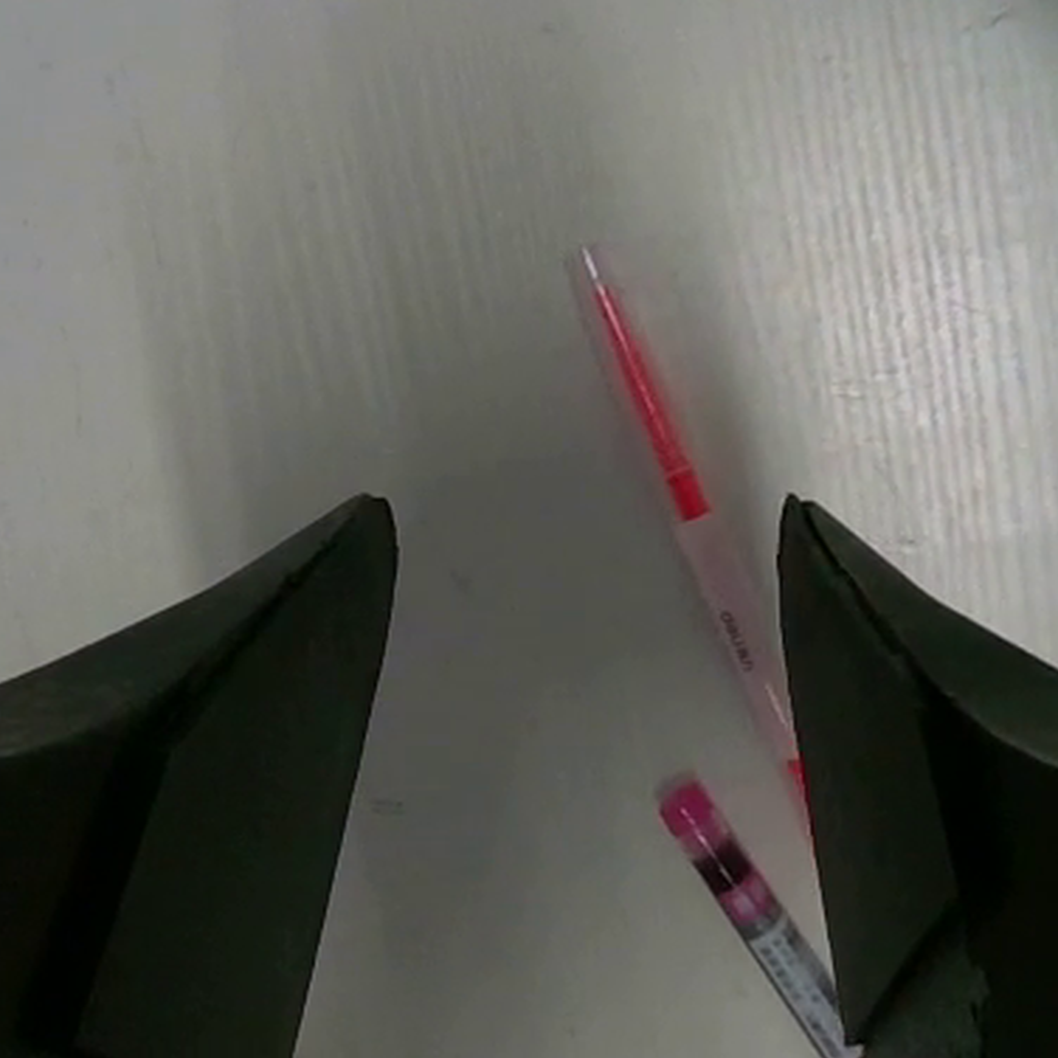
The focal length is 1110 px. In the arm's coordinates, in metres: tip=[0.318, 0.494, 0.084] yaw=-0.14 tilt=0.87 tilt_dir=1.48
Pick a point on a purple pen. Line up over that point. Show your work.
Purple pen: at (794, 974)
Where the gripper would land: (618, 483)
Gap right in the picture ≈ 0.035 m
Gap up in the picture ≈ -0.097 m
Picture right, in the arm's axes = (cos(yaw), sin(yaw)) = (cos(-0.14), sin(-0.14)) = (0.990, -0.140)
Picture up, in the arm's axes = (-sin(yaw), cos(yaw)) = (0.140, 0.990)
Move = gap right · picture right + gap up · picture up = 0.035 · (0.990, -0.140) + (-0.097) · (0.140, 0.990) = (0.021, -0.101) m
Target = tip + move = (0.318, 0.494) + (0.021, -0.101) = (0.339, 0.393) m
Length of the move = √(0.021² + (-0.101)²) = 0.103 m
Already lined up (within 0.02 m)? 0.103 ≥ 0.02, so no
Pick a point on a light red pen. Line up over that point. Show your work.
Light red pen: at (702, 538)
Where the gripper would land: (618, 483)
Gap right in the picture ≈ 0.016 m
Gap up in the picture ≈ -0.011 m
Picture right, in the arm's axes = (cos(yaw), sin(yaw)) = (cos(-0.14), sin(-0.14)) = (0.990, -0.140)
Picture up, in the arm's axes = (-sin(yaw), cos(yaw)) = (0.140, 0.990)
Move = gap right · picture right + gap up · picture up = 0.016 · (0.990, -0.140) + (-0.011) · (0.140, 0.990) = (0.014, -0.013) m
Target = tip + move = (0.318, 0.494) + (0.014, -0.013) = (0.332, 0.481) m
Length of the move = √(0.014² + (-0.013)²) = 0.019 m
Already lined up (within 0.02 m)? 0.019 < 0.02, so yes
